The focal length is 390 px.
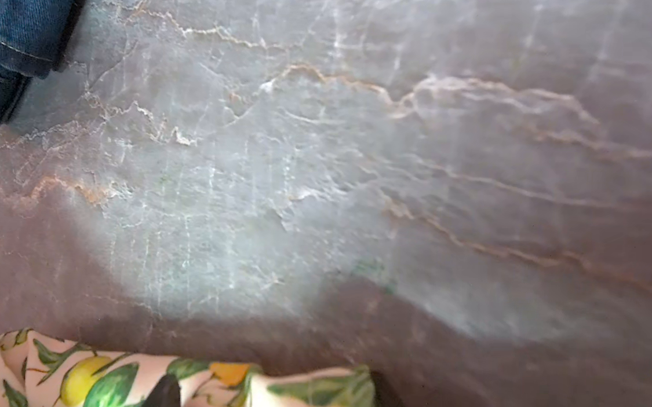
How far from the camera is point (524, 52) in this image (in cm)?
9.4

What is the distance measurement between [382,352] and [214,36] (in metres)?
0.118

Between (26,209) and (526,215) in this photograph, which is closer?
(526,215)

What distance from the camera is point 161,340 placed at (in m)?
0.142

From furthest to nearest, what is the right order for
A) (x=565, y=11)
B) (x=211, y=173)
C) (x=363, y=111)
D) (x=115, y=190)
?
1. (x=115, y=190)
2. (x=211, y=173)
3. (x=363, y=111)
4. (x=565, y=11)

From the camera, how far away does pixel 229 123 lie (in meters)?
0.135

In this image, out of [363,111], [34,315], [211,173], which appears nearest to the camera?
[363,111]

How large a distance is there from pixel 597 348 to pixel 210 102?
12.5cm

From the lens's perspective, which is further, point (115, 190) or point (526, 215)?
point (115, 190)

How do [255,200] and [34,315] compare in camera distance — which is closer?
[255,200]

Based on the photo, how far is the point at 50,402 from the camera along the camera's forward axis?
130mm

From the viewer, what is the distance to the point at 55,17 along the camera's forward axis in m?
0.185

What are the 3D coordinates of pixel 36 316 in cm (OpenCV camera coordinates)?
(-15.3, 5.6, 18.9)

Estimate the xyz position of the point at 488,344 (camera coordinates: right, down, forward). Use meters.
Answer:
(0.034, 0.028, 0.093)

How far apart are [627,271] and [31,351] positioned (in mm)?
190

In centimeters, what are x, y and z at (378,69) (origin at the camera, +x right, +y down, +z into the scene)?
(1.4, -3.5, 11.0)

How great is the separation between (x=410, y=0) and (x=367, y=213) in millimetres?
55

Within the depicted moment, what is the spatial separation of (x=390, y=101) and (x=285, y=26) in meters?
0.046

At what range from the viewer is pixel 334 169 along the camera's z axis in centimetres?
11.4

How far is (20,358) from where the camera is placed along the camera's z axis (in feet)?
0.472

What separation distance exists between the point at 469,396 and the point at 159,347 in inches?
4.15

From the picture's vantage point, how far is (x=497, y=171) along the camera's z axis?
0.095 m

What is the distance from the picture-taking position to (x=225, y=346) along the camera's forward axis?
0.127 meters
